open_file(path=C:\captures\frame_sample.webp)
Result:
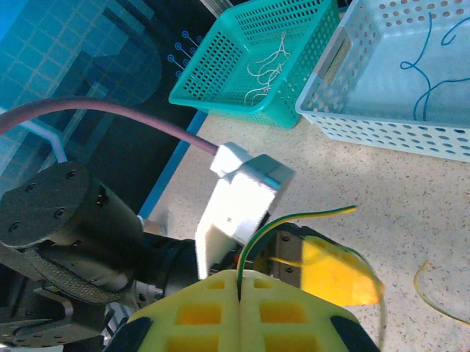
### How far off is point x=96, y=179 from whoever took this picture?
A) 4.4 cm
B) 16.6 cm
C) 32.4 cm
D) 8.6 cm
B

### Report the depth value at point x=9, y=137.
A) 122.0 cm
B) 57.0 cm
B

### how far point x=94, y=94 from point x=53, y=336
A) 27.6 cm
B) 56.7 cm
B

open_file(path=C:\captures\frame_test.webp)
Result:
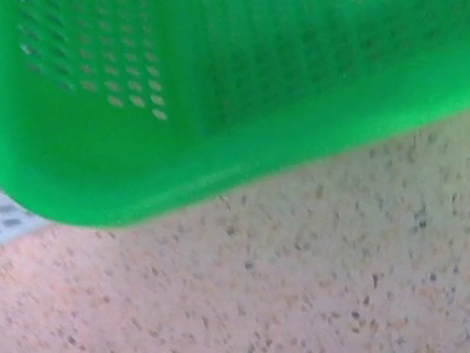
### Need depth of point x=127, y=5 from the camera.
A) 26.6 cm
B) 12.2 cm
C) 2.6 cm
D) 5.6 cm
A

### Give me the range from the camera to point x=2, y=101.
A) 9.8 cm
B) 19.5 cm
B

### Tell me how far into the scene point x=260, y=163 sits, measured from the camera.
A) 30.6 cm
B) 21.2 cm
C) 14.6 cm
C

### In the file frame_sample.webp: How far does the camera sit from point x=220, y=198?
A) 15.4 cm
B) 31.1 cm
A

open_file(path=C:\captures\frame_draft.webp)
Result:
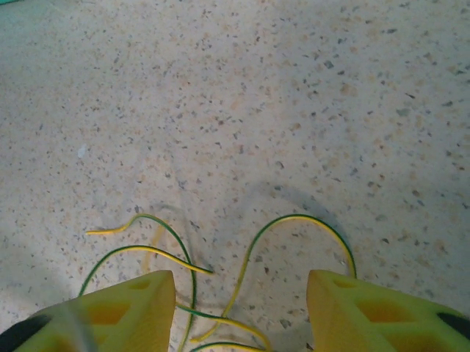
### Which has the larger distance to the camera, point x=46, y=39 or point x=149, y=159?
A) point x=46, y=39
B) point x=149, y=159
A

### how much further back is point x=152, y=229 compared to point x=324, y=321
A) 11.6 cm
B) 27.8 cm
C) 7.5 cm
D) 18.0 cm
C

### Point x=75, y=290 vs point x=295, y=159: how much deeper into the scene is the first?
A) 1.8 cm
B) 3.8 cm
B

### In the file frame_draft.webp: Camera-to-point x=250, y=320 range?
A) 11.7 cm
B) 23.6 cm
A

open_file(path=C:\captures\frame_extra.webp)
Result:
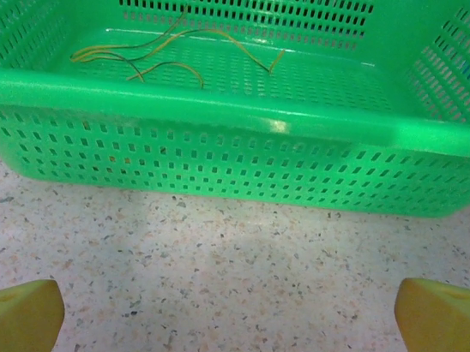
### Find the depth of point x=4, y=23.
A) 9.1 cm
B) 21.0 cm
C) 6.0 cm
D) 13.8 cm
B

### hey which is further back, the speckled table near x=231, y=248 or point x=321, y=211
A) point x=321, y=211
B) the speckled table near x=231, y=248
A

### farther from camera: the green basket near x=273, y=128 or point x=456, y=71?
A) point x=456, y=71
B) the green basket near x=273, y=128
A

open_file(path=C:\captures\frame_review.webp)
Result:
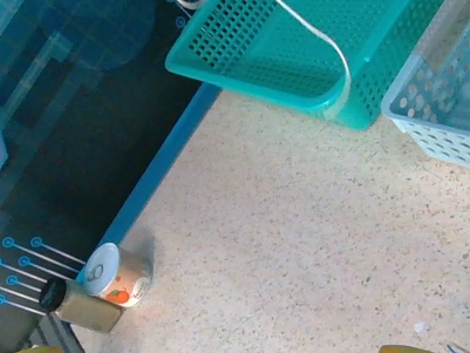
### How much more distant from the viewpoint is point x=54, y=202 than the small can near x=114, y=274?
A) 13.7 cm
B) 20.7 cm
A

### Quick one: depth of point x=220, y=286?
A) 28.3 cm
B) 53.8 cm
B

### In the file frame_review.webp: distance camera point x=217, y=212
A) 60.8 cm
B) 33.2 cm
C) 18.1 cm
A

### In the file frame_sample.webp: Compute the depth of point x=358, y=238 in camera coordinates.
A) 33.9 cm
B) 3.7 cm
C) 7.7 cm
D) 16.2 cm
A

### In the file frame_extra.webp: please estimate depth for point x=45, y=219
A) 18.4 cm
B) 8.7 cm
A

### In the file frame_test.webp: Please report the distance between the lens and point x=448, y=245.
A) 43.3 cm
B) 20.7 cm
B

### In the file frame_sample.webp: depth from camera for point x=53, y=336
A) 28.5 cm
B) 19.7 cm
B

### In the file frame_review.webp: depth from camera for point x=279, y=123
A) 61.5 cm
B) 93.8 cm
A

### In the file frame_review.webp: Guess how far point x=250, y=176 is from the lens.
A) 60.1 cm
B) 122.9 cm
A

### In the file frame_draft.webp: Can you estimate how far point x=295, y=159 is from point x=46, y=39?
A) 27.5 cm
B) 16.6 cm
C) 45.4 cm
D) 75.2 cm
A

